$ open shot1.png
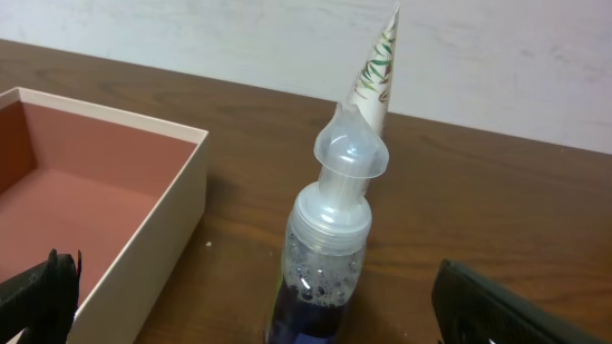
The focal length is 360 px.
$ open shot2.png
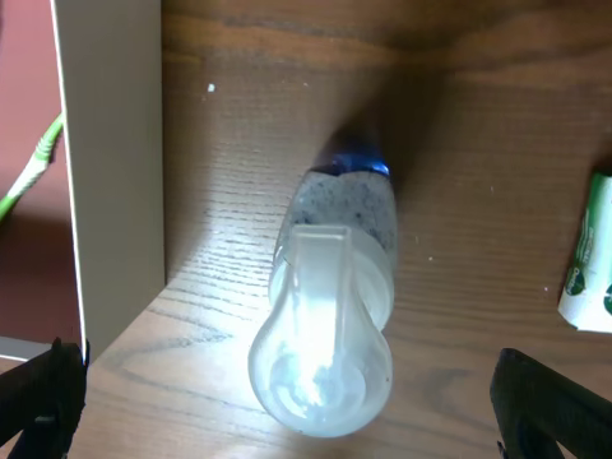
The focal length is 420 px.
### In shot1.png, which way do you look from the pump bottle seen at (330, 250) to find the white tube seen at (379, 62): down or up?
up

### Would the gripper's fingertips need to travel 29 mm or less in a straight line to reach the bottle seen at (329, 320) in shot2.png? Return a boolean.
true

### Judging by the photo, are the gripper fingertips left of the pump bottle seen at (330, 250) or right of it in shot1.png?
left

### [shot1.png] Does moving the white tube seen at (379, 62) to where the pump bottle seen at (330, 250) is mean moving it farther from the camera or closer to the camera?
closer

